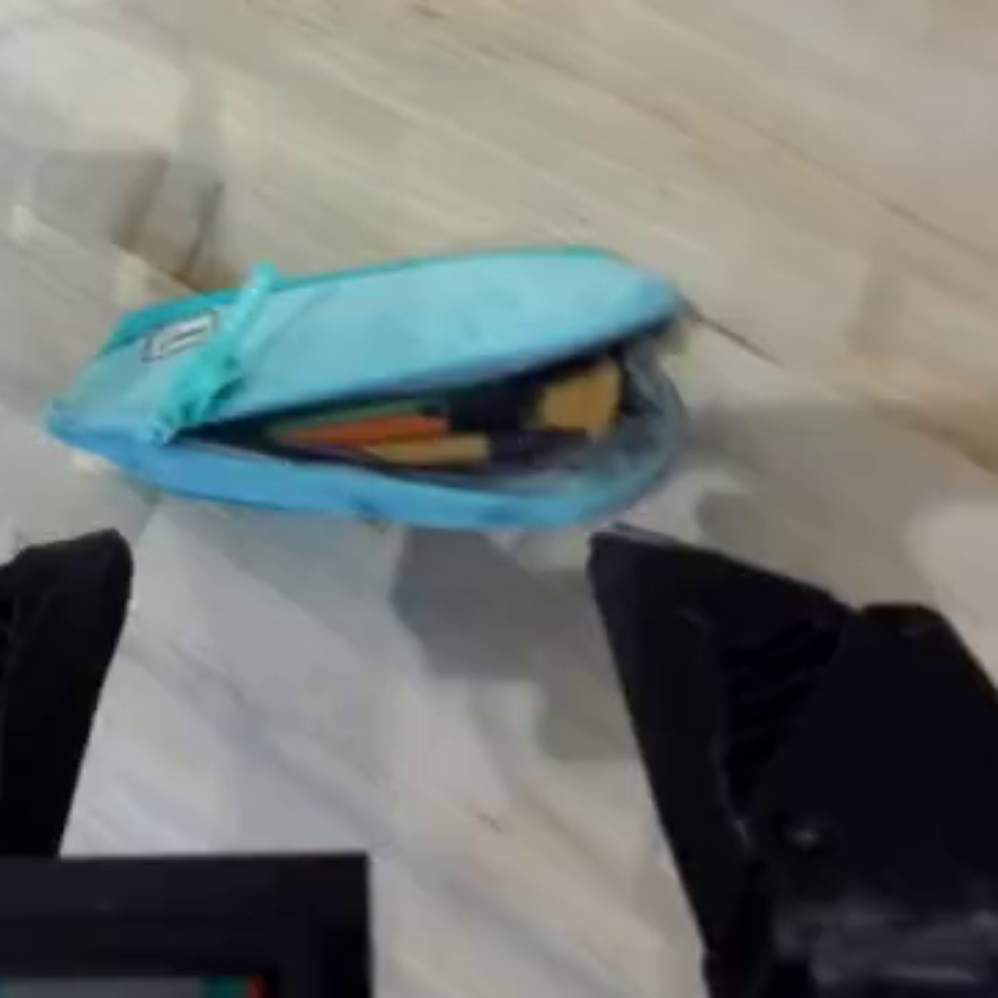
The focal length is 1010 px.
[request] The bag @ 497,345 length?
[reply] Approximately 0.225 meters.
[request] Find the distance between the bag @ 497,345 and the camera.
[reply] It's about 0.319 meters away.
